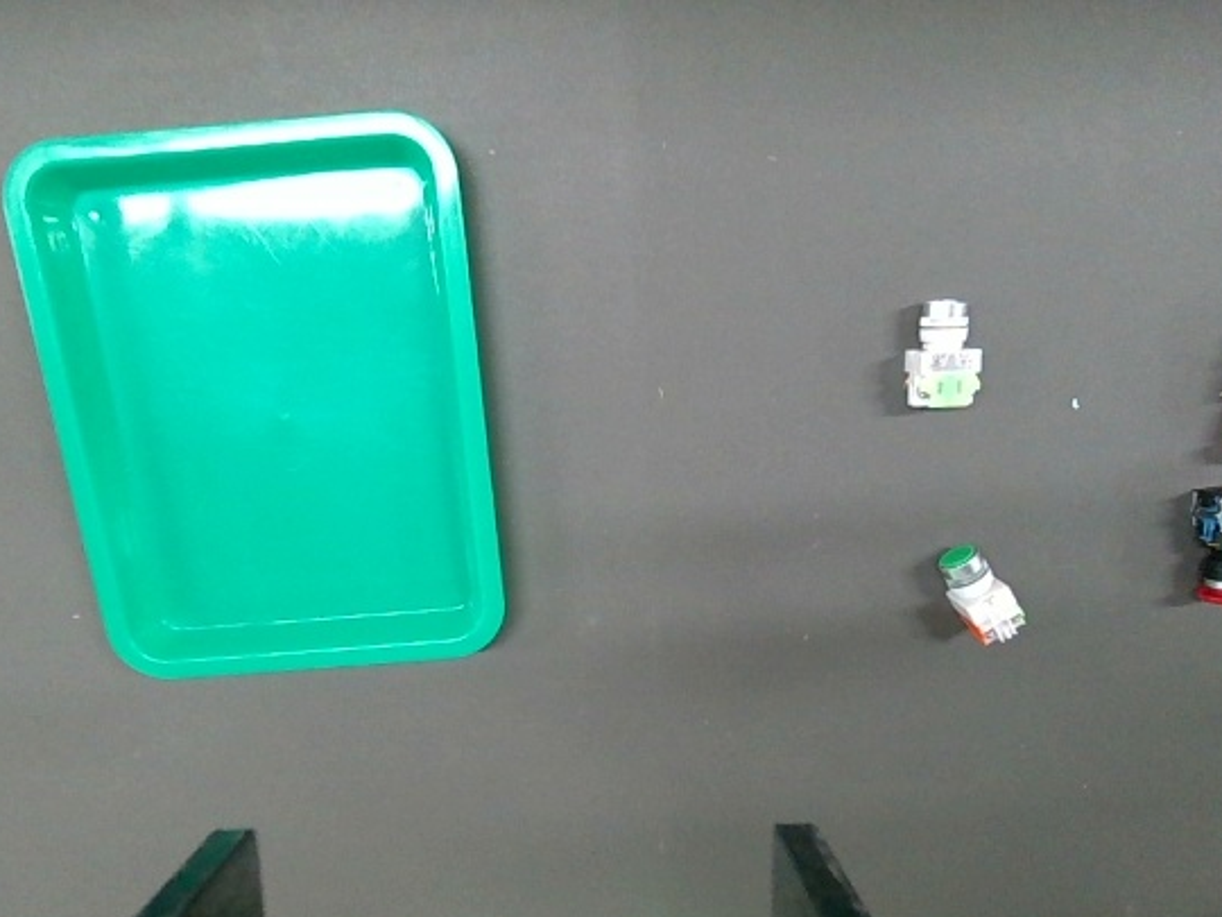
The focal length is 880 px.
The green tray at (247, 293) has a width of 26 centimetres.
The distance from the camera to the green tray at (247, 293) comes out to 54 centimetres.
